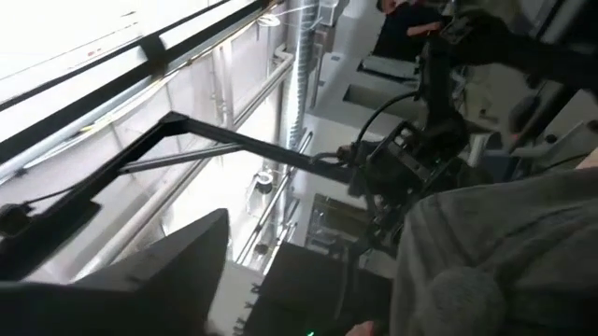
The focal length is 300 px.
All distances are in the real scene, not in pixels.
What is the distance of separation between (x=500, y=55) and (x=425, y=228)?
0.508m

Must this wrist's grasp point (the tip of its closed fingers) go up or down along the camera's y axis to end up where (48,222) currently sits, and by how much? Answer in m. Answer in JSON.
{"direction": "down", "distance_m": 0.079}

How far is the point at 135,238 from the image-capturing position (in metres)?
2.571

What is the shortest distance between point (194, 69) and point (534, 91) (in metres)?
2.815

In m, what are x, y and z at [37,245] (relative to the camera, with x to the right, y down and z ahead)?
(-0.467, 0.135, 0.543)

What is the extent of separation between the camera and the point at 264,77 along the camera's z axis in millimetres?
4233

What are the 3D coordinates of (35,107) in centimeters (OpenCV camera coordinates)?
(-82.8, -20.0, 95.6)

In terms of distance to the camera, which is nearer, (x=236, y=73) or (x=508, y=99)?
(x=508, y=99)

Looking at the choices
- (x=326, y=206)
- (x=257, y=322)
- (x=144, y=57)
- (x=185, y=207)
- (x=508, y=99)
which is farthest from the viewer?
(x=326, y=206)

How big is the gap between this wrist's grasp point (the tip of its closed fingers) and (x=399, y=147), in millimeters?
226

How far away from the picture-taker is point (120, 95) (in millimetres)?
1248

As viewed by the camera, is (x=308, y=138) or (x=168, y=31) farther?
(x=308, y=138)

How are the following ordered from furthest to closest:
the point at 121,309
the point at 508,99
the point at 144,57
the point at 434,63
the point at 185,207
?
1. the point at 185,207
2. the point at 144,57
3. the point at 508,99
4. the point at 434,63
5. the point at 121,309

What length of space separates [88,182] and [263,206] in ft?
13.765

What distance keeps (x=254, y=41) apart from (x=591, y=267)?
415.8cm

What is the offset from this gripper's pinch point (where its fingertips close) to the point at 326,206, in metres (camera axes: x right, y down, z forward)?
(0.528, 0.625, 5.273)

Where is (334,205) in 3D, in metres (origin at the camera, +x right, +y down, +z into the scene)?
(0.669, 0.626, 5.372)

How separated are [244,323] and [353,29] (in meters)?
4.782

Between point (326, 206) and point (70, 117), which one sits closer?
point (70, 117)

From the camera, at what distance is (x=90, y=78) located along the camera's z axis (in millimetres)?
1119

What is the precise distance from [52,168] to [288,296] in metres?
1.827

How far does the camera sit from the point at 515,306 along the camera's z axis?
0.066 metres

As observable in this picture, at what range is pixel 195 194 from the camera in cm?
348.0

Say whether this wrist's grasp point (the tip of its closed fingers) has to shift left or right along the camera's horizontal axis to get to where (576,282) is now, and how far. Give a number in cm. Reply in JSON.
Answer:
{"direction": "right", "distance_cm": 4.5}

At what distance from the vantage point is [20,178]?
177.3 centimetres

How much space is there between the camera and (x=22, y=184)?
1.795 meters

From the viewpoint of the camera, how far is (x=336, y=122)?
5463 mm
